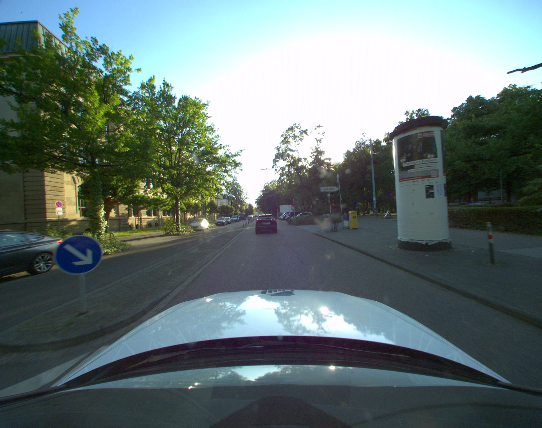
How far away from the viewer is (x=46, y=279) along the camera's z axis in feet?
19.2

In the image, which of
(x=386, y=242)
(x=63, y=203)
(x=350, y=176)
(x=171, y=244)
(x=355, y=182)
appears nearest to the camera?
(x=386, y=242)

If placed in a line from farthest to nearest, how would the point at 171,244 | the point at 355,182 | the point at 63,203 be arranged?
the point at 355,182 > the point at 63,203 > the point at 171,244

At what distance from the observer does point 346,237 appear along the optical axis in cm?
1073

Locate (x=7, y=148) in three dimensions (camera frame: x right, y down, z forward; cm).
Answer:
(-1094, -258, 829)

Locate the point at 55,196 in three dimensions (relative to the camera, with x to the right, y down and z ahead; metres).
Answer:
(-20.50, -1.45, 18.93)

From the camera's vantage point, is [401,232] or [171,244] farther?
[171,244]

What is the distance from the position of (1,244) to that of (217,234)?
11949 mm

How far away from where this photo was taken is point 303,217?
27.9m

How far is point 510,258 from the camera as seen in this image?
4.89 m

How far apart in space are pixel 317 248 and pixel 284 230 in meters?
9.78

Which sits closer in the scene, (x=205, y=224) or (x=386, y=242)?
(x=386, y=242)

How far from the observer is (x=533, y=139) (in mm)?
12612

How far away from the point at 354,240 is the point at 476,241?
4.08m

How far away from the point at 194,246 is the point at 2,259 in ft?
20.3

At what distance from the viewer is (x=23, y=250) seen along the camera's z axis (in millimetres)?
6134

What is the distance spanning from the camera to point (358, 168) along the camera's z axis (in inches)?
1119

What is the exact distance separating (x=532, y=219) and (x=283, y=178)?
32.6 meters

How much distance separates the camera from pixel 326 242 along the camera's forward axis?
33.0 feet

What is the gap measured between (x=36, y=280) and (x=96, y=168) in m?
7.16

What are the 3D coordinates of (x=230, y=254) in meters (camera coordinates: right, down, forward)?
(-1.74, 1.62, 7.96)

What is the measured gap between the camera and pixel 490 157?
47.5ft
